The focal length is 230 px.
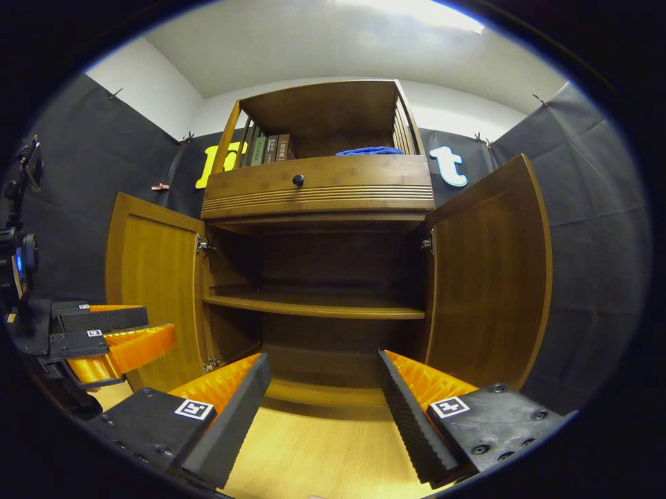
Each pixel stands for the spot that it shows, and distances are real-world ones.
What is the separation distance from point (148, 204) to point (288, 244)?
0.561m

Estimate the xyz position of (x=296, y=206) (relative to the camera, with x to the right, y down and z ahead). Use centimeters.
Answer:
(-7.7, -10.6, 46.2)

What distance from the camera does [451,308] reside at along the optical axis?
32.0 cm

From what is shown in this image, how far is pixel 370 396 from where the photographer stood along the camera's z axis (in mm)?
459

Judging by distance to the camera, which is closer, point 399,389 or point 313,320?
point 399,389

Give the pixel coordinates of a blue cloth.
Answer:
(370, 151)

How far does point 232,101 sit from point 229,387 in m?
2.112

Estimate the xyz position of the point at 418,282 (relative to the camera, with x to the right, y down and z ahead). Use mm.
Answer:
(206, 88, 500)

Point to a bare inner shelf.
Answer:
(316, 305)

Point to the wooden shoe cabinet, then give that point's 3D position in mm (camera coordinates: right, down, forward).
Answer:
(320, 190), at (-25, -143, 462)

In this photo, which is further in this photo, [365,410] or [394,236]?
[394,236]

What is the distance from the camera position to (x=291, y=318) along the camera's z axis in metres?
0.799

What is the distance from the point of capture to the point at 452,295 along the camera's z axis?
1.053ft

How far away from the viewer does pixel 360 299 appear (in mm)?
626

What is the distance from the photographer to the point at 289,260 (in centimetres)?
80.7

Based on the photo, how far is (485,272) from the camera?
0.766 feet

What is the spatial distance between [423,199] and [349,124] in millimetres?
607

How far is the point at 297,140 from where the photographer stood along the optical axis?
0.907 meters

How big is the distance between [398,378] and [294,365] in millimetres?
667

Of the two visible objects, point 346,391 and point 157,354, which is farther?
point 346,391
